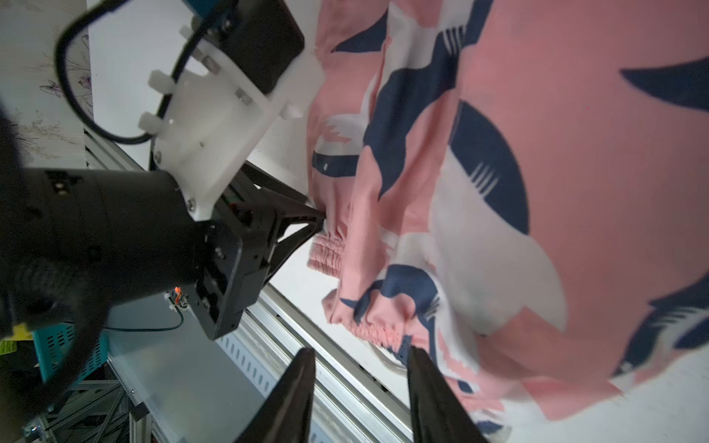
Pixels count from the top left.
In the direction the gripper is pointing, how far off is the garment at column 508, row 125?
About 3 cm
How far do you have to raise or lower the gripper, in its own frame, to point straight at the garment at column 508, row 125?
8 cm up
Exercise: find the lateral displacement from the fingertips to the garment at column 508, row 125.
5 cm right
